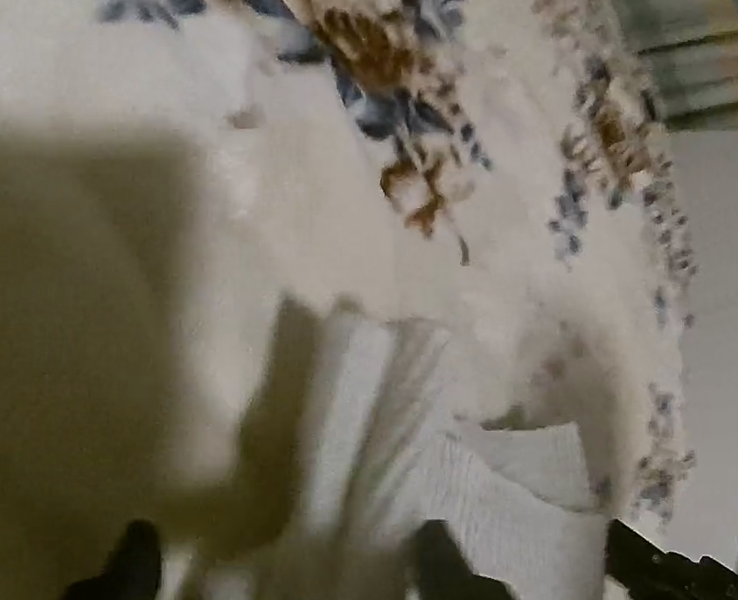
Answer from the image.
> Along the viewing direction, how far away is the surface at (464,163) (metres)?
around 0.247 meters
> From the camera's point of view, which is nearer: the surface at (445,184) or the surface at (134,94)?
the surface at (134,94)
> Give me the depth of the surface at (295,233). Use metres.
around 0.155 meters
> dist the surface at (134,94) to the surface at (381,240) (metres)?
around 0.096 meters
